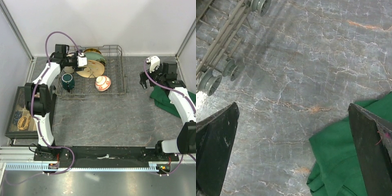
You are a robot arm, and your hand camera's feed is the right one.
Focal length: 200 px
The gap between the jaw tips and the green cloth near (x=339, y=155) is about 190 millimeters.
